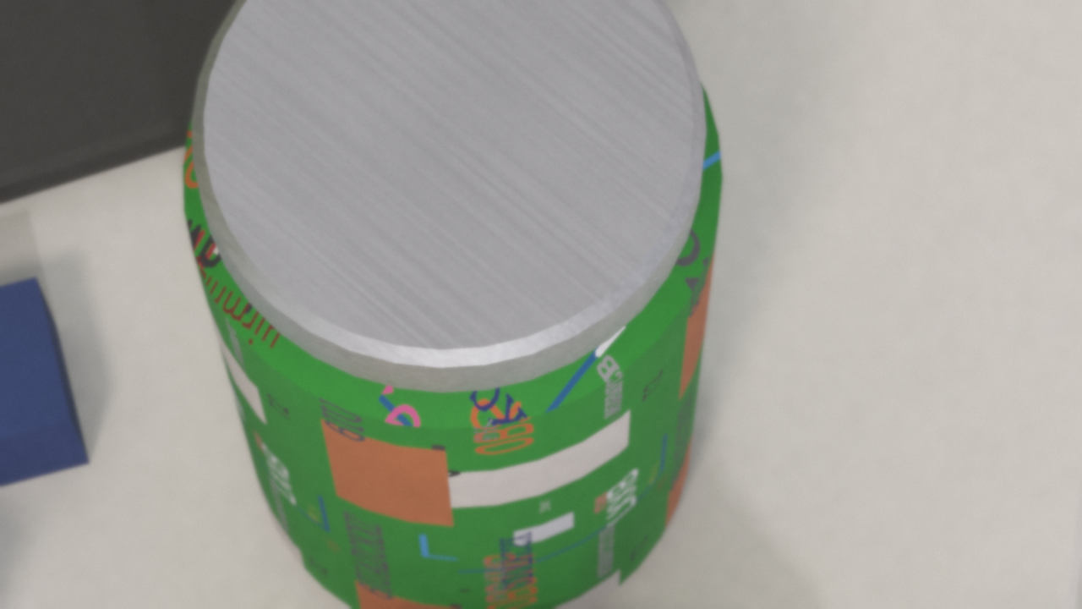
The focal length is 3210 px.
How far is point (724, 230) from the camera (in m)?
0.633
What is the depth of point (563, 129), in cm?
47.8
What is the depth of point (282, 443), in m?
0.525
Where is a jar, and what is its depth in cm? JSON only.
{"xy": [459, 285], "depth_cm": 46.9}
